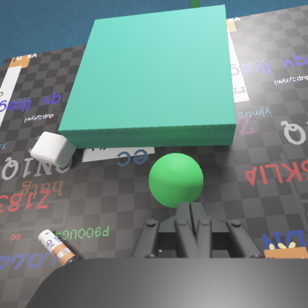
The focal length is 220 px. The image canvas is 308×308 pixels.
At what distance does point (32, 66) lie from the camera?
441mm

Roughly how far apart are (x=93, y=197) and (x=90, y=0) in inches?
100.42

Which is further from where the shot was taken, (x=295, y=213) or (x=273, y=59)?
(x=273, y=59)

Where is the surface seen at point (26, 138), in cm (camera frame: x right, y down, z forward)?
(-19.9, -2.4, 35.8)

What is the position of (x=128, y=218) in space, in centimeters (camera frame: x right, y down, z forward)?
(-3.0, 7.8, 26.3)

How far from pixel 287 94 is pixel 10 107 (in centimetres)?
44.9

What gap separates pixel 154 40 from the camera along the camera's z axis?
1.072 ft

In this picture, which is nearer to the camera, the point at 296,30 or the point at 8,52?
the point at 296,30

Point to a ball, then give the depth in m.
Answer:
[176,180], 0.210 m

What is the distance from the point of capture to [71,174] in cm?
30.9

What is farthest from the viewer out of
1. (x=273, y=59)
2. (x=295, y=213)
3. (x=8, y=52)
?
(x=8, y=52)

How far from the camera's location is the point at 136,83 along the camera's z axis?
29.3 centimetres

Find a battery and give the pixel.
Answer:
(56, 247)

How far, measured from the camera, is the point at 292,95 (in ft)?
0.95

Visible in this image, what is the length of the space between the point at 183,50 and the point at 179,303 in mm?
313

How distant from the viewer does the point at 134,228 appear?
256 millimetres

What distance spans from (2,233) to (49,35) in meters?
2.27

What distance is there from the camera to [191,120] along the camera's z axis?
0.25 metres

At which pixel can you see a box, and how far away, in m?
(154,82), 0.287 m

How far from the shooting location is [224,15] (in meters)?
0.32

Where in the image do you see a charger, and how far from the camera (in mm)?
(53, 149), 303 mm
